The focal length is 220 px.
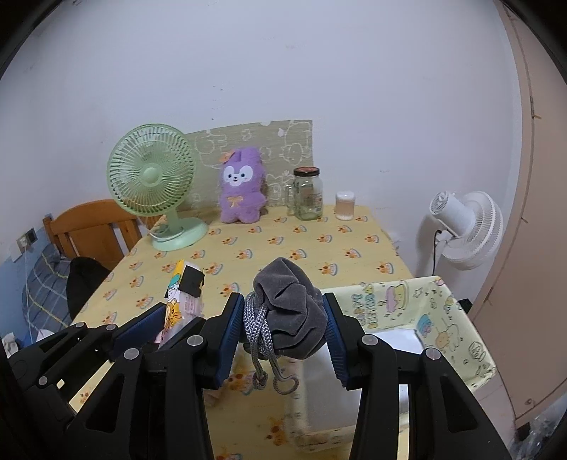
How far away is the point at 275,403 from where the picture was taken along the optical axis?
204mm

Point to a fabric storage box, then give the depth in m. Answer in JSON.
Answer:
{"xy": [457, 336], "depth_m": 0.163}

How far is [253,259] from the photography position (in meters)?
0.466

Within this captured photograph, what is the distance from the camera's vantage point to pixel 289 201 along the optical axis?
0.710 m

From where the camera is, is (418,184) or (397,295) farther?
(418,184)

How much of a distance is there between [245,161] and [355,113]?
0.373 meters

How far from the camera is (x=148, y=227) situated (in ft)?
2.355

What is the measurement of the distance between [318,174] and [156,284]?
1.566 ft

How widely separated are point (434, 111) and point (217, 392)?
0.931m

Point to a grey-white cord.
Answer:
(260, 350)

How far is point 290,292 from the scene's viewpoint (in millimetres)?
104

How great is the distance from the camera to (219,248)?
51.3 centimetres

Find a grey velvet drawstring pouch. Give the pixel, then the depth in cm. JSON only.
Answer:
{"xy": [294, 311], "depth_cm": 10.2}

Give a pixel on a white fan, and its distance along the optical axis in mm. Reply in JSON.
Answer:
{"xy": [464, 226], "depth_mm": 519}

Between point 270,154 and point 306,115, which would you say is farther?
point 270,154

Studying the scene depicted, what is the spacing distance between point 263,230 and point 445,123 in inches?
29.42

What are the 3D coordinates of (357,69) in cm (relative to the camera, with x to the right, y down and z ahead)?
(23.1, -53.2, 47.7)

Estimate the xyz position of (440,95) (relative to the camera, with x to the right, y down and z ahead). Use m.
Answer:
(0.554, -0.519, 0.473)

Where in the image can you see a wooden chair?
(92,226)

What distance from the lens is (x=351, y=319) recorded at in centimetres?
9.6

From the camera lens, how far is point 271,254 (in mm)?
477

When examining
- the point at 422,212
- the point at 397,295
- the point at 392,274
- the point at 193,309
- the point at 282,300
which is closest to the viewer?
the point at 282,300
